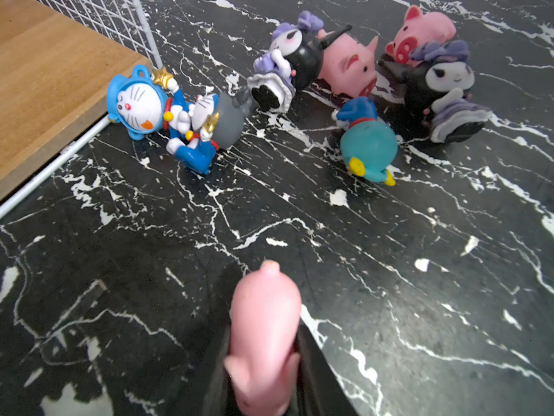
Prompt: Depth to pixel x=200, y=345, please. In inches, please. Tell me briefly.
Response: In camera coordinates, pixel x=200, y=345 has a depth of 4.1 in.

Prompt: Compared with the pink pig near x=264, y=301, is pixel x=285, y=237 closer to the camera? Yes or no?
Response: no

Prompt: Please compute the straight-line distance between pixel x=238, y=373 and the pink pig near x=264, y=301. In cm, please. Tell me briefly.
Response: The actual distance between pixel x=238, y=373 and the pink pig near x=264, y=301 is close to 2.0 cm.

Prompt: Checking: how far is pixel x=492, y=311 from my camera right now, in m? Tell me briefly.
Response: From the viewpoint of this photo, pixel x=492, y=311 is 0.122 m away.

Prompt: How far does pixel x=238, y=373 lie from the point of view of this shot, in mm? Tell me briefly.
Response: The distance between the lens and pixel x=238, y=373 is 74 mm.

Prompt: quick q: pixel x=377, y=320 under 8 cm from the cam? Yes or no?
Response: no

